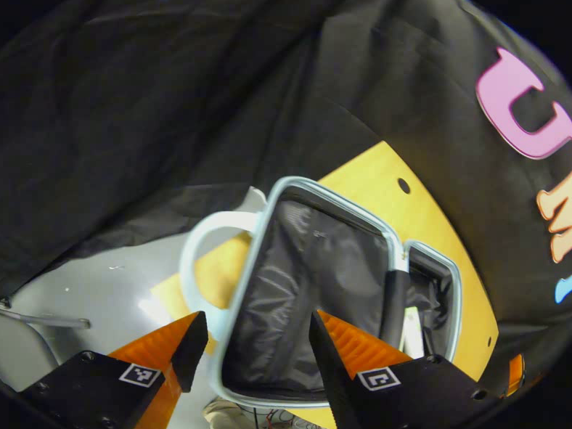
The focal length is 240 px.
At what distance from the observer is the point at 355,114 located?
0.663m

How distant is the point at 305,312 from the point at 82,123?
1.700ft

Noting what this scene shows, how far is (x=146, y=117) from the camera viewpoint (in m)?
0.393

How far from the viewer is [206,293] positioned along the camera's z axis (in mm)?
227

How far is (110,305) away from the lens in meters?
0.660

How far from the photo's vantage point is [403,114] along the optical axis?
1.856ft

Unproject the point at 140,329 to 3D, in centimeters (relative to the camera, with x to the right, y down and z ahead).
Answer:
(-56.2, 51.7, 67.4)

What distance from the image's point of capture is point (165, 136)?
0.489 meters

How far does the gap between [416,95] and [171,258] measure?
43.51 inches

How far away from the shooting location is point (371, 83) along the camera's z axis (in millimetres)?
559

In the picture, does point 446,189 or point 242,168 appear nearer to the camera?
point 446,189

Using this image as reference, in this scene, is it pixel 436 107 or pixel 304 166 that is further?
pixel 304 166

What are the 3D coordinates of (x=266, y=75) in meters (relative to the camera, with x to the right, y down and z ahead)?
(-0.045, -0.450, 0.552)

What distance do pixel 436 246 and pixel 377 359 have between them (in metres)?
0.590

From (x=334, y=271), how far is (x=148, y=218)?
2.440 feet

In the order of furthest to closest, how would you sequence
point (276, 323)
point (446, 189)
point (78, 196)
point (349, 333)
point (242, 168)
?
point (242, 168) > point (446, 189) > point (78, 196) > point (276, 323) > point (349, 333)

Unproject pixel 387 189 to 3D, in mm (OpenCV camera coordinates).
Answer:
(255, -71, 537)

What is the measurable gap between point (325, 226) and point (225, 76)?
450 mm

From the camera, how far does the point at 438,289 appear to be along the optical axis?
415 mm

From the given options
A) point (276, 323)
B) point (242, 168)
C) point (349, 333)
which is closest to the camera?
point (349, 333)

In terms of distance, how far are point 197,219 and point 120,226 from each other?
0.334 m

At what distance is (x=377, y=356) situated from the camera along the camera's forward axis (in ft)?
0.259

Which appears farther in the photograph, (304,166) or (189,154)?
(304,166)
